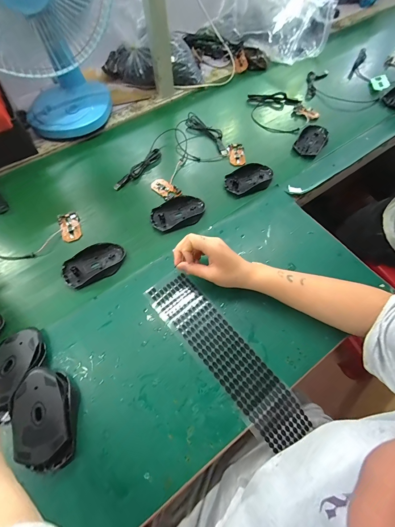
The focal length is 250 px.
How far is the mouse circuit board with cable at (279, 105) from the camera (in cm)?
71.2
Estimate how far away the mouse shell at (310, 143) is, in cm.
63.8
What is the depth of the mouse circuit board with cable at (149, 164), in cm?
61.0
